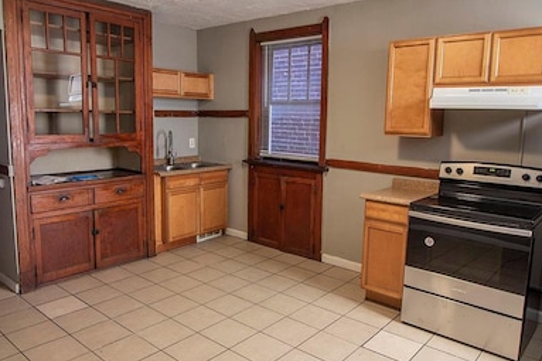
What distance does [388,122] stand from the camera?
3.40 metres

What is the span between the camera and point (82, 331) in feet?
9.50

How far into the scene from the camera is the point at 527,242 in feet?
8.40

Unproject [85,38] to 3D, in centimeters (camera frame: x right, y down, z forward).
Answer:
(-162, -124, 372)

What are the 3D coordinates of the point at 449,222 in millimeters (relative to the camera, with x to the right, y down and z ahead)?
(1162, 277, 2835)

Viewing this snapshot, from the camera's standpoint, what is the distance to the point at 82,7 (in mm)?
3659

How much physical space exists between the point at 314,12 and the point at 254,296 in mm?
2719

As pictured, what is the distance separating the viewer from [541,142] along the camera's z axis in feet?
9.89

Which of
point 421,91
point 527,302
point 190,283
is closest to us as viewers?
point 527,302

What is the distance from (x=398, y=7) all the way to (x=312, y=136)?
146cm

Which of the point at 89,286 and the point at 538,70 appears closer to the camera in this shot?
the point at 538,70

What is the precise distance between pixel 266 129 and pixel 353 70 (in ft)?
4.18

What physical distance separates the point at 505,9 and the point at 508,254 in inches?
69.4

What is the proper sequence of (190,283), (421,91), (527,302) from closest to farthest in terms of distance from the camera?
(527,302) < (421,91) < (190,283)

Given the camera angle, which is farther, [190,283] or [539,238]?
[190,283]

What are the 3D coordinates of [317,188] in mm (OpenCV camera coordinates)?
(462, 84, 4299)

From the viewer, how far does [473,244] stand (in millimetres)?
2755

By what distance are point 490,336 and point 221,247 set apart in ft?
9.30

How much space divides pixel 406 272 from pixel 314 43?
2434mm

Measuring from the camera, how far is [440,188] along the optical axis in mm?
3293

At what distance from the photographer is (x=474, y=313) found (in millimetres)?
2786

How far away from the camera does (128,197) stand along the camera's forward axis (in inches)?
163

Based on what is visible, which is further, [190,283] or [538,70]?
[190,283]
